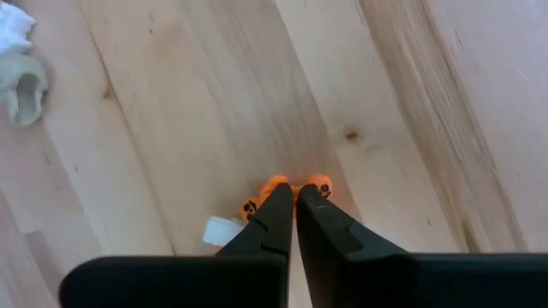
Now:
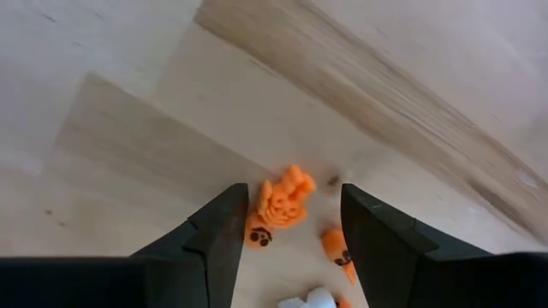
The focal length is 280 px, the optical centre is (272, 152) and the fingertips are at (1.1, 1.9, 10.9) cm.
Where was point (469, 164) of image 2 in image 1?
[472, 206]
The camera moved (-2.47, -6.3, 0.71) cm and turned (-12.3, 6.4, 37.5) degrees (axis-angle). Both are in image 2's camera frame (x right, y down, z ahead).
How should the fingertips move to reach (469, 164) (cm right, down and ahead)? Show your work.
Match in image 1: (472, 206)
Lens distortion: small
With the camera's turn undone = (472, 206) rotated by (12.3, -6.4, -37.5) degrees = (408, 30)
Parallax in y = 30 - 164 = -134 px
Pixels from centre = 30 - 152 = -122 px
Depth = (focal length × move down - pixels from centre × move ahead) / parallax = (280 × (-6.3) - (-122) × 0.71) / (-134) = (-1764 - (-86.62)) / (-134) = -1677.38 / (-134) = 12.5 cm
Right of the camera = (x - centre x) × depth / focal length = (469 - 272) × 12.5 / 280 = 8.8 cm
Down from the camera = (y - centre y) × depth / focal length = (164 - 152) × 12.5 / 280 = 0.5 cm
From the fingertips = (right, down, depth) - fingertips = (8.8, 0.5, 12.5) - (1.1, 1.9, 10.9) = (7.7, -1.4, 1.6) cm
Would the fingertips close on that exact spot? no
